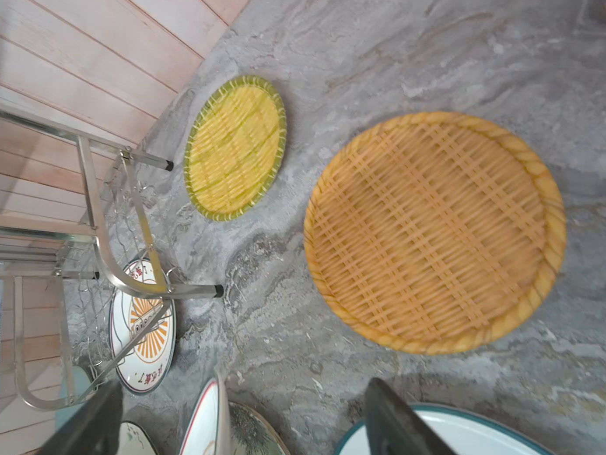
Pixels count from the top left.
Query: Tell me how far into the scene the point at x=455, y=370 sits, measured from the camera. Answer in a sentence.
Result: The camera is 10.0 inches from the point at x=455, y=370.
Query: How much more distant from the viewpoint is the point at x=586, y=343 than the point at x=387, y=389? Tell me briefly.
Result: 5.2 inches.
Query: How much distance separates the camera from the point at x=125, y=319? Tell me briefly.
Result: Looks like 19.7 inches.
Query: In this picture, how far from the camera is the point at x=8, y=185? Tell me briefly.
Result: Approximately 20.8 inches.
Query: What's the camera's distance to the point at x=157, y=302? Tell me briefly.
Result: About 17.9 inches from the camera.
Query: Is the point at x=17, y=208 less than 12 inches away from where the picture was taken?
Result: No.
